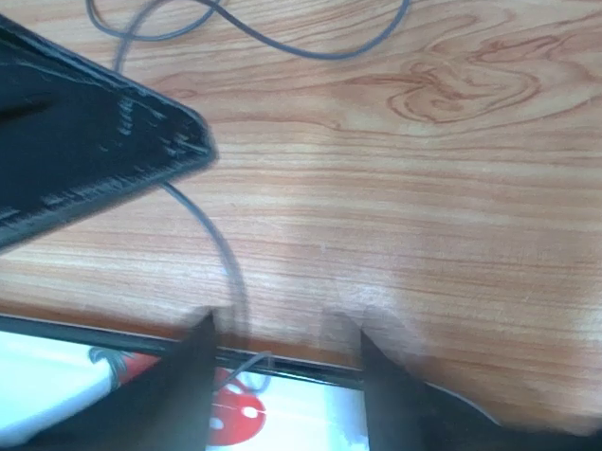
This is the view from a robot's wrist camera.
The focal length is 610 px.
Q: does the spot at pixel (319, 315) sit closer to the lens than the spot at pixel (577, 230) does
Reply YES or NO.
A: NO.
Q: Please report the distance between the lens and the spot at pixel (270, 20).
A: About 9 in.
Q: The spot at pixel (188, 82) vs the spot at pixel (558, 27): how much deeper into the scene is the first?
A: About 2 in.
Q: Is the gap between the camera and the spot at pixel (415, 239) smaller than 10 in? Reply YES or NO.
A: YES.
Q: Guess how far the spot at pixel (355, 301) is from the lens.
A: About 8 in.
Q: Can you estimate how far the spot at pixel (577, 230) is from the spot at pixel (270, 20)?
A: About 5 in.
